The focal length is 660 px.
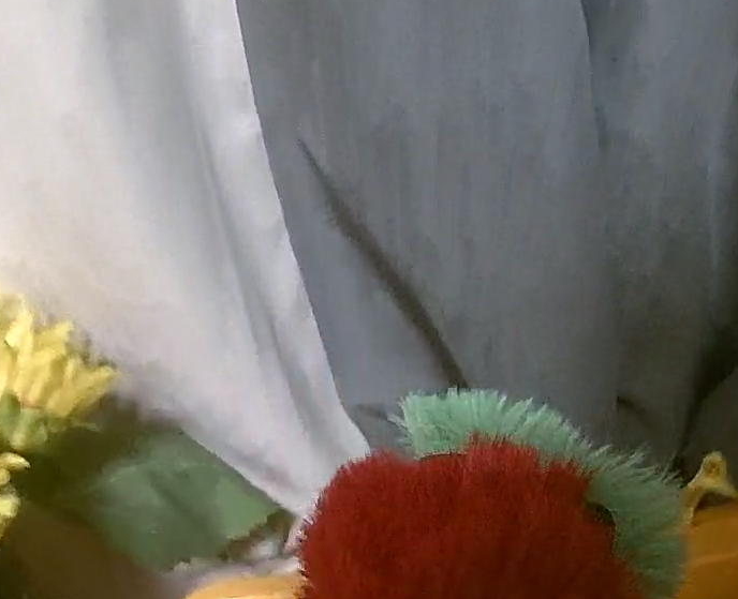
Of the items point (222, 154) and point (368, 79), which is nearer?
point (368, 79)

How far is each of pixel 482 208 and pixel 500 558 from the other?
0.191m

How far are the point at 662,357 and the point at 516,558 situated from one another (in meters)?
0.255

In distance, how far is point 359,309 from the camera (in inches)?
13.75

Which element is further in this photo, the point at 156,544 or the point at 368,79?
the point at 368,79

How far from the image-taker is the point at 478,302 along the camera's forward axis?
0.914 feet

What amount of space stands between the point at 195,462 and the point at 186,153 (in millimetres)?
133

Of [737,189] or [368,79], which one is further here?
[737,189]

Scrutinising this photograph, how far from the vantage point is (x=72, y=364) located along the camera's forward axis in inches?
8.26

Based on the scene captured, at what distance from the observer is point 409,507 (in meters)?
0.096

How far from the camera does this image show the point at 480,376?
300 mm

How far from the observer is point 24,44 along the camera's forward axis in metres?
0.218

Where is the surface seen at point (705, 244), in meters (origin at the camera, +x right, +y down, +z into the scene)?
(0.158, -0.031, 0.286)

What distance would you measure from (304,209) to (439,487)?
0.253 m

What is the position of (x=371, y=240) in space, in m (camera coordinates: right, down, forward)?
(0.001, -0.028, 0.310)

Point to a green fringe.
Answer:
(648,510)

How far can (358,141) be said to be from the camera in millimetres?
279

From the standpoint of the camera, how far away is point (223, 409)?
287mm
